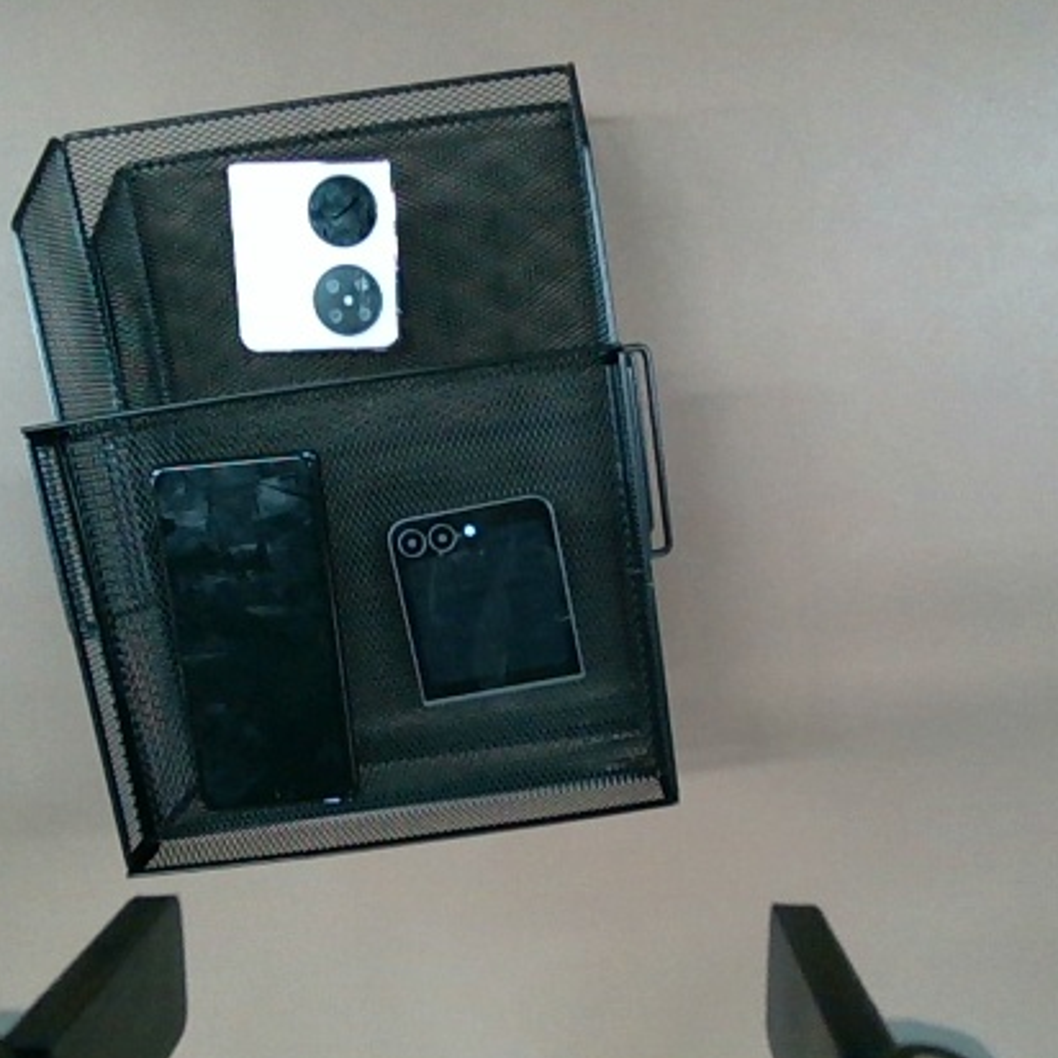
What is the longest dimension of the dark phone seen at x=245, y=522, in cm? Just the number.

15.2

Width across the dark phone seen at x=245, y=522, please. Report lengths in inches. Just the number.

2.7

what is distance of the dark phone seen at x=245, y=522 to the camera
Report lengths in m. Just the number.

0.420

